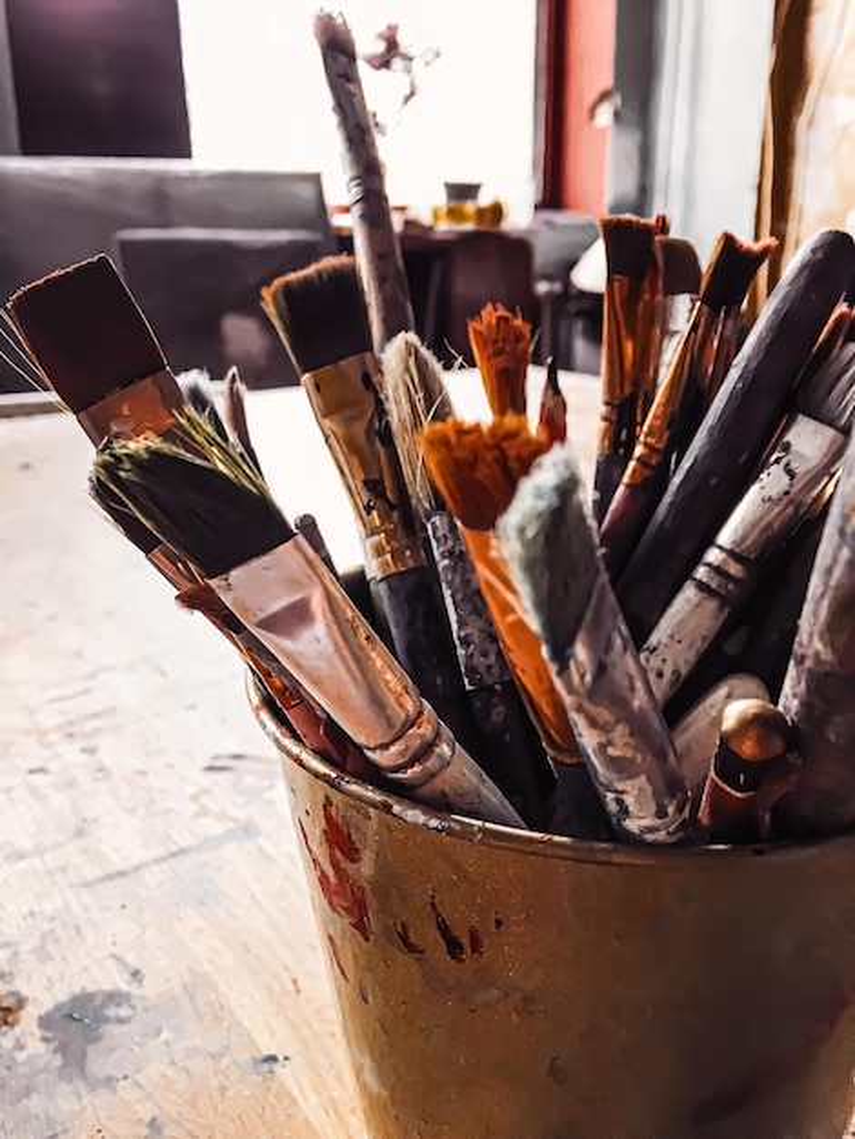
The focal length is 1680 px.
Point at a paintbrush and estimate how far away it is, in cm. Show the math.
Location: (461, 584)
Edge pixels: (395, 337), (533, 825)
Size in the image = √((533 - 395)² + (825 - 337)²) = 507 px
Real size ≈ 9.5 cm
Distance from the camera = focal length × real size / size in the image = 1680 × 9.5 / 507 = 31.5 cm
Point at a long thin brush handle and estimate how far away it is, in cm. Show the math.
Location: (366, 188)
Edge pixels: (326, 13), (392, 337)
Size in the image = √((392 - 326)² + (337 - 13)²) = 331 px
Real size ≈ 7.0 cm
Distance from the camera = focal length × real size / size in the image = 1680 × 7.0 / 331 = 35.5 cm
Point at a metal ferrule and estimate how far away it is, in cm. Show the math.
Location: (623, 728)
Edge pixels: (599, 579), (659, 841)
Size in the image = √((659 - 599)² + (841 - 579)²) = 269 px
Real size ≈ 4.2 cm
Distance from the camera = focal length × real size / size in the image = 1680 × 4.2 / 269 = 26.2 cm
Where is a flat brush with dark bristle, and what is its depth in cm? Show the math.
Location: (368, 468)
Edge pixels: (306, 272), (459, 737)
Size in the image = √((459 - 306)² + (737 - 272)²) = 490 px
Real size ≈ 9.8 cm
Distance from the camera = focal length × real size / size in the image = 1680 × 9.8 / 490 = 33.6 cm
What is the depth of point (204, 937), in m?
0.42
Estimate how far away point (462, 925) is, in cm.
28.7
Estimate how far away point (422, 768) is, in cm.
28.4
